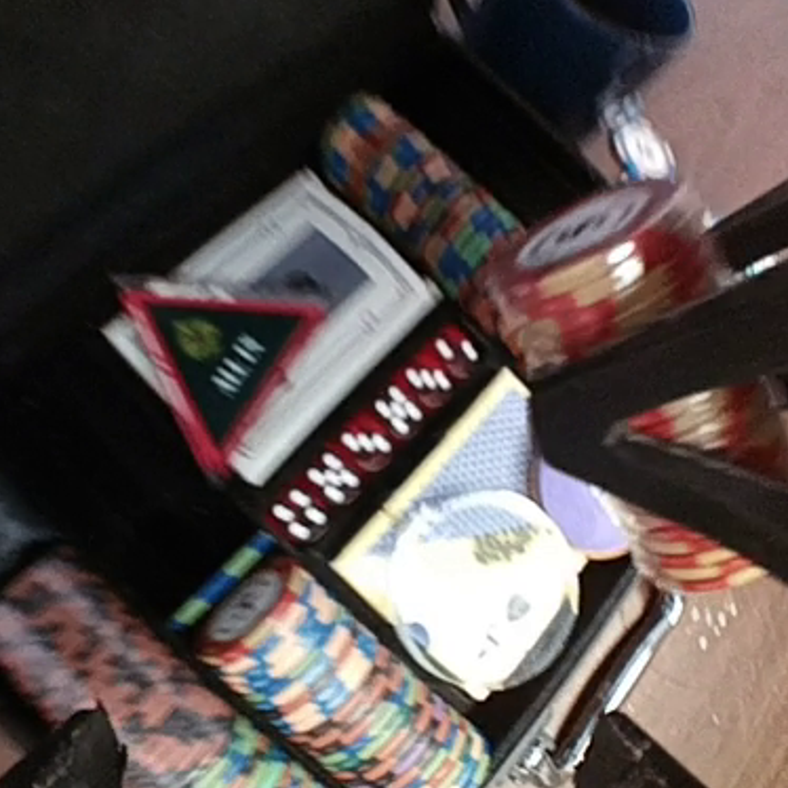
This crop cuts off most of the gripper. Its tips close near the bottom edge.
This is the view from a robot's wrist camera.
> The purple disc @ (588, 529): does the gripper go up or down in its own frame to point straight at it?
down
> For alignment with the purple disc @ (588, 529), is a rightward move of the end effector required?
yes
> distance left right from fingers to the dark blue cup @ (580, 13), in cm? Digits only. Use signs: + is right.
8.5
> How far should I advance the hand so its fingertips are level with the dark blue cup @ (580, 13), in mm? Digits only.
205
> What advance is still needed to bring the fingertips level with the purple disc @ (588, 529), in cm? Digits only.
12.0
